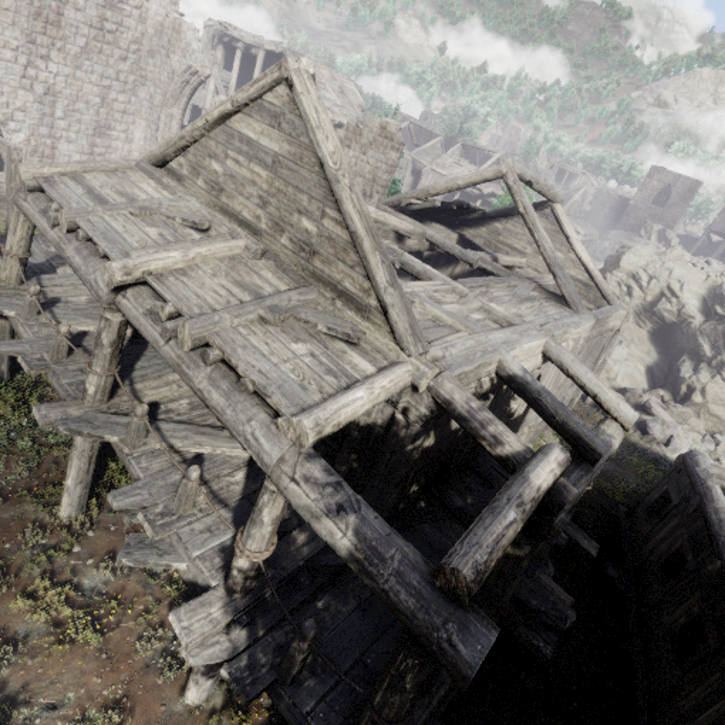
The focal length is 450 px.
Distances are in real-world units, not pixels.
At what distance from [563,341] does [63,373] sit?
1119 centimetres

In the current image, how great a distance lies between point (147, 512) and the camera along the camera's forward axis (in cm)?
682

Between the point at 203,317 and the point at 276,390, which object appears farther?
the point at 203,317

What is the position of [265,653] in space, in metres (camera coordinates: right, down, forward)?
(-1.21, 3.63, 5.92)

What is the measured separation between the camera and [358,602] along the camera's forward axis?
6841mm

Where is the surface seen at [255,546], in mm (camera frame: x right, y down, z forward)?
(-1352, 2324, 5938)

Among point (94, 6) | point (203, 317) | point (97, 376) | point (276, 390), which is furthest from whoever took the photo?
point (94, 6)

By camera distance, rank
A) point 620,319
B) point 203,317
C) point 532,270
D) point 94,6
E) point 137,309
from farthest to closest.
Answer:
point 94,6
point 532,270
point 620,319
point 137,309
point 203,317

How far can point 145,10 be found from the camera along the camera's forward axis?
21.7 m

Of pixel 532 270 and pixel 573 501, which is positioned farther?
pixel 532 270

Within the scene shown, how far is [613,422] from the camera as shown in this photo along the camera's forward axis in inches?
365

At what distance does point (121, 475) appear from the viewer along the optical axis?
973 centimetres

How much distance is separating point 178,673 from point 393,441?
506 cm

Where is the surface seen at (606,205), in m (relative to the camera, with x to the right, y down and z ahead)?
(33.54, -21.67, 60.49)

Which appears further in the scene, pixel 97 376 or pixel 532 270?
pixel 532 270

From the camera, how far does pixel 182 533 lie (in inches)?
266

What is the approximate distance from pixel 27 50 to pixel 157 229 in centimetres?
1893

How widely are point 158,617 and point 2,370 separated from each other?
742cm

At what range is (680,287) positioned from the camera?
77.7 ft

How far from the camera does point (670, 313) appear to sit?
23.7m

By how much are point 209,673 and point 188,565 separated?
5.71 feet

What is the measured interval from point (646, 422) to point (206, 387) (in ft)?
61.4

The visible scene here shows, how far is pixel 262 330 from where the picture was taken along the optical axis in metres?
6.82
